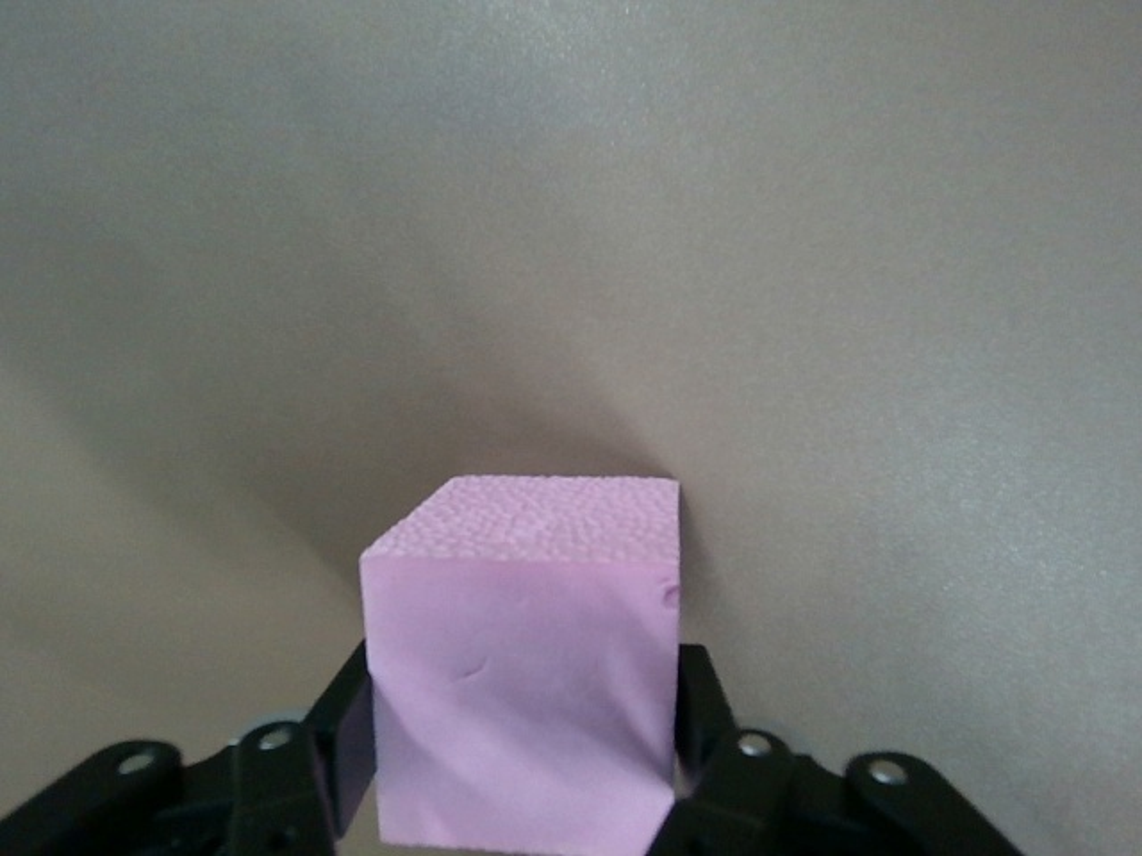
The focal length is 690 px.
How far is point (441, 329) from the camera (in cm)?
18.0
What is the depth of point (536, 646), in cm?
12.8
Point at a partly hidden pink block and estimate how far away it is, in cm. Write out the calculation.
Pixel: (521, 596)
Edge pixels: (370, 666), (675, 666)
Apparent size = 675 - 370 = 305 px
Actual size ~ 5.8 cm
Distance from the camera = focal length * actual size / apparent size = 690 * 5.8 / 305 = 13.1 cm
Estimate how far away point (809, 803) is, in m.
0.11
